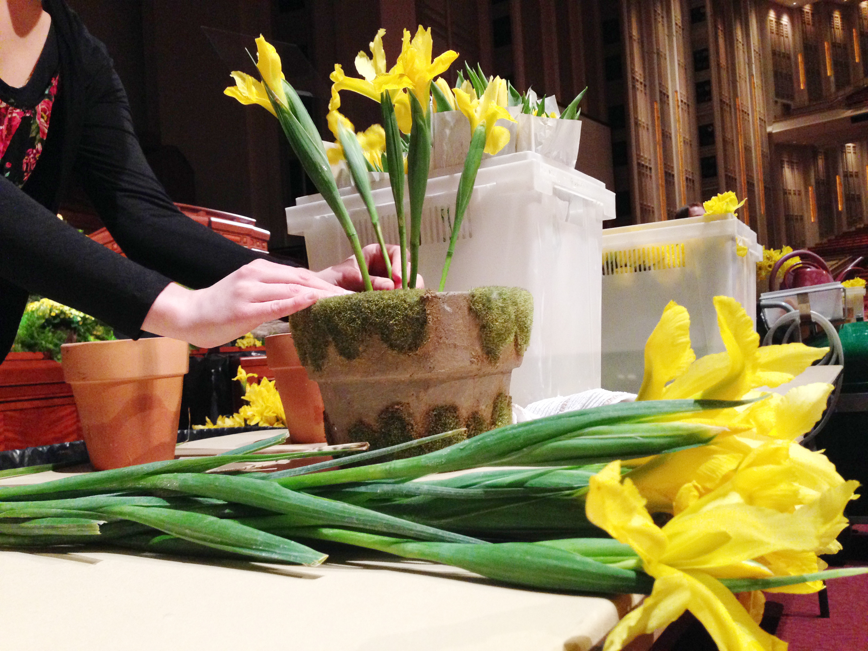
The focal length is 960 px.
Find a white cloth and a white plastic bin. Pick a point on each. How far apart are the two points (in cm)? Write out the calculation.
White cloth: pixel (569, 404), depth ≈ 107.6 cm
White plastic bin: pixel (505, 251), depth ≈ 117.2 cm
Gap in the image plane ≈ 19.0 cm
Depth gap = 117.2 − 107.6 = 9.6 cm
Total distance = √(gap in the image plane² + depth gap²) = √(19.0² + 9.6²) = 21.3 cm
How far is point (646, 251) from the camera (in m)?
1.50
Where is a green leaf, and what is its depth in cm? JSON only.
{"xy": [507, 442], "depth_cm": 62.9}
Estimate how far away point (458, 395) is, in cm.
89.7
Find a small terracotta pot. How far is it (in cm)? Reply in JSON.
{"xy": [127, 397], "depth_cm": 99.0}
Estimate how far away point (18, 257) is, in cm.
95.7
